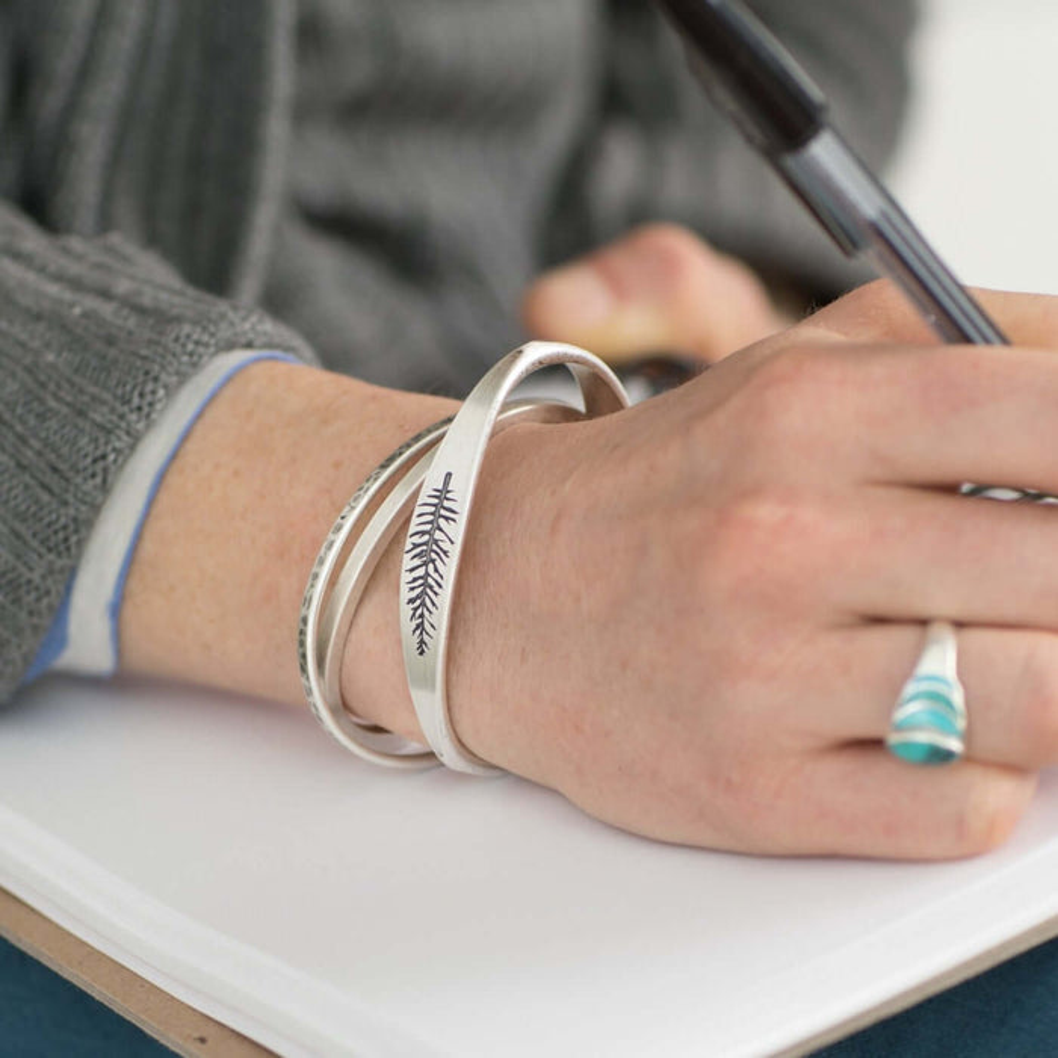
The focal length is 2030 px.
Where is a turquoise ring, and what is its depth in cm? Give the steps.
Position in the image: (931, 705)
Edge pixels: (922, 764), (943, 621)
Size in pixels = √((943 − 922)² + (764 − 621)²) = 145 px
Real size ≈ 2.1 cm
Distance from the camera = focal length × real size ÷ size in pixels = 2030 × 2.1 ÷ 145 = 29.4 cm
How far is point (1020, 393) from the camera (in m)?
0.298
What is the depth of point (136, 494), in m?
0.392
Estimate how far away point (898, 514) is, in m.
0.305
